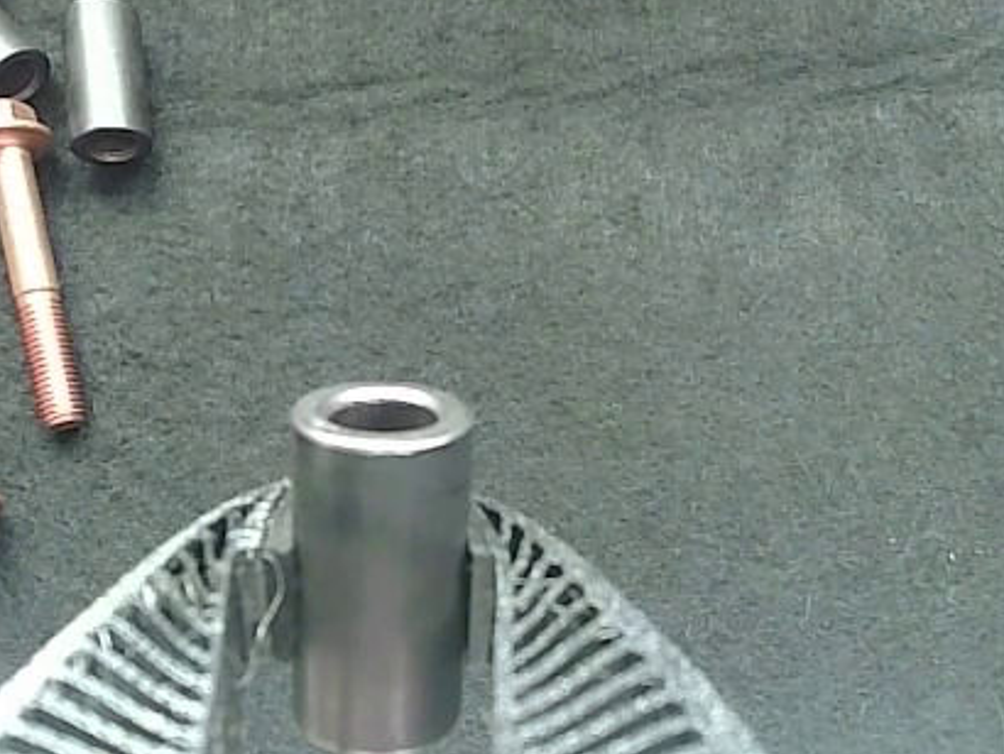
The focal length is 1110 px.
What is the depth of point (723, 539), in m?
0.223
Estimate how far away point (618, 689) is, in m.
0.095
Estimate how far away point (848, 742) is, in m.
0.209
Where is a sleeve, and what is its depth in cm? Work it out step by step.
Location: (383, 623)
Opposite edges: (293, 567), (471, 575)
Span in the image = sqrt((471 - 293)^2 + (575 - 567)^2) = 178 px
Physical span ≈ 1.9 cm
Distance from the camera = focal length * physical span / span in the image = 1110 * 1.9 / 178 = 11.8 cm
